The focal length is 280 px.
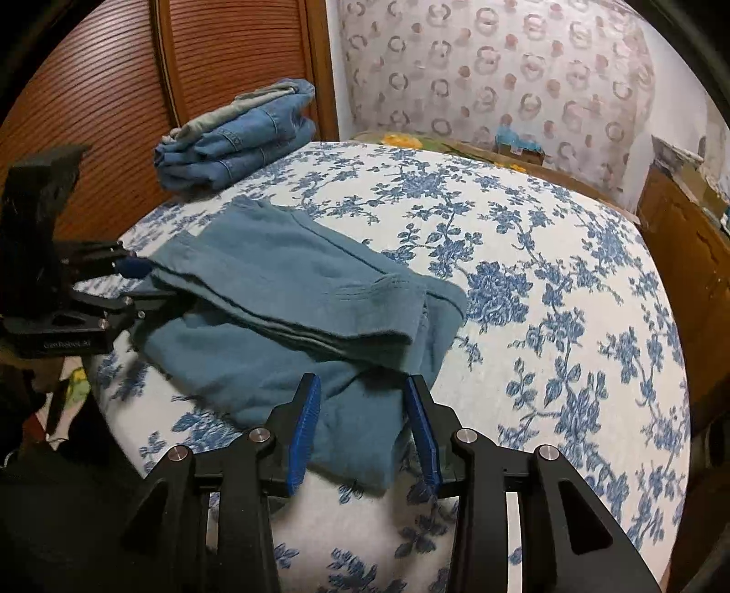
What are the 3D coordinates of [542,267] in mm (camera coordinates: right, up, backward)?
(150, 38, -199)

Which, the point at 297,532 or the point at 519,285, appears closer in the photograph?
the point at 297,532

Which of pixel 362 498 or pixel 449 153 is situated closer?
pixel 362 498

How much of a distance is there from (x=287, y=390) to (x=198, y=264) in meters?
0.117

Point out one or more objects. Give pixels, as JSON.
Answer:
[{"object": "slatted wooden wardrobe doors", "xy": [91, 105]}]

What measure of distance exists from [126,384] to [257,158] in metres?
0.340

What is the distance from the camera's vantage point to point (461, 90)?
139.3 cm

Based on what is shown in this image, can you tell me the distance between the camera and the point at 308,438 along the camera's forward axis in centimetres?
8.8

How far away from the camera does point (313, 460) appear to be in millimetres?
119

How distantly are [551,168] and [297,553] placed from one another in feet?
7.169

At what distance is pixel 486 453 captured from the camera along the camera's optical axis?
0.220 feet

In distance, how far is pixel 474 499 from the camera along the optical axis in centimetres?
5.2

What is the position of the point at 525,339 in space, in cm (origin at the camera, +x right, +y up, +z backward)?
(10.4, -1.6, -15.8)

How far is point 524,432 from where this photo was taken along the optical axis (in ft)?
0.397

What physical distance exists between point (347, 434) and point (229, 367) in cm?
7.8

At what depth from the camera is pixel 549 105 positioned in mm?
1144

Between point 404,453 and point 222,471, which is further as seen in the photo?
point 404,453

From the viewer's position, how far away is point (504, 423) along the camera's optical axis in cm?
12.6
